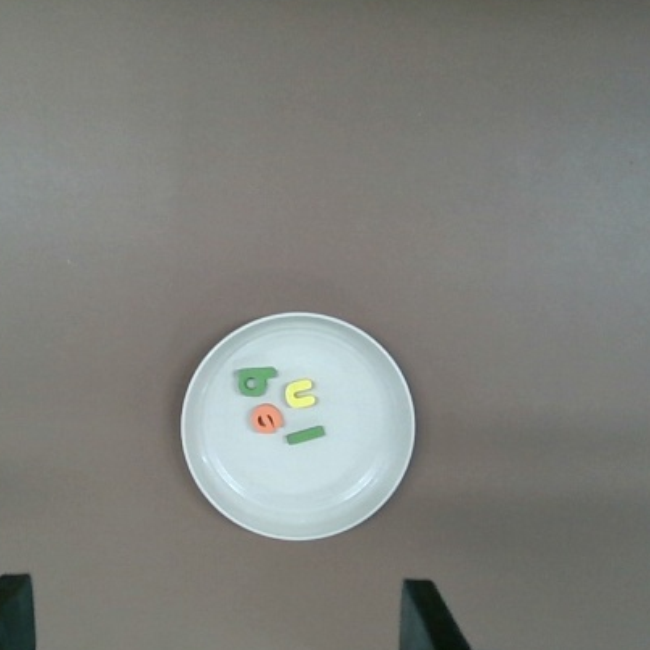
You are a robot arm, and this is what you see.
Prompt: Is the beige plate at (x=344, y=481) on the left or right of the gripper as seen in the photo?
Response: right

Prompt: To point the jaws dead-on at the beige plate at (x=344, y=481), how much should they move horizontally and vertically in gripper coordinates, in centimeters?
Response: right 8.6 and down 8.8

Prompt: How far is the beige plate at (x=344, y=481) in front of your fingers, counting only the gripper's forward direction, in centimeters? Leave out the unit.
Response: 38.3

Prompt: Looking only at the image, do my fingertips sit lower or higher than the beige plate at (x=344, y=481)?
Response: lower

